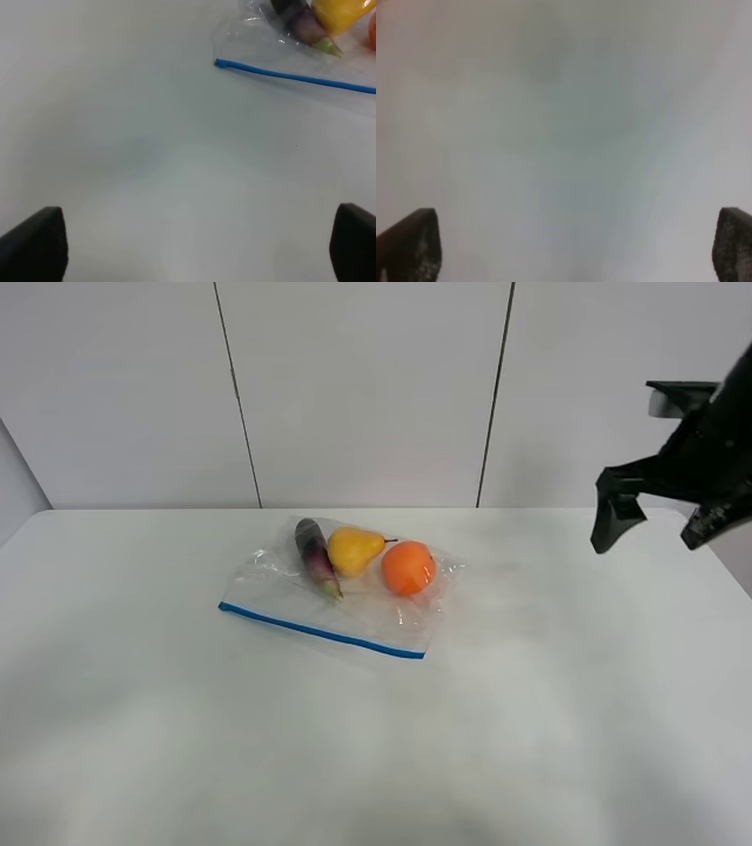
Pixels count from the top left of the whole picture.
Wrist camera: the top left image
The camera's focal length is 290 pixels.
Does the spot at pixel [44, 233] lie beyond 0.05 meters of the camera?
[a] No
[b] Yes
b
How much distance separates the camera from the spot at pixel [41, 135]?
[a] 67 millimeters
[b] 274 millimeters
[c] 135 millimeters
b
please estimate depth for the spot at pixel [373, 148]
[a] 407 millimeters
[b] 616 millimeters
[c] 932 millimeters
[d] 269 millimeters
d
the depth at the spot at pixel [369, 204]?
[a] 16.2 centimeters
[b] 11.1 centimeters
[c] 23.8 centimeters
c
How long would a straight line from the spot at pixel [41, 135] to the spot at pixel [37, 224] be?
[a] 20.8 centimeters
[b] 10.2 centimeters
a
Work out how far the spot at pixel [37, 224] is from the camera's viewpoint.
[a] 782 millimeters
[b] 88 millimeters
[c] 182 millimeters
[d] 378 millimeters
b
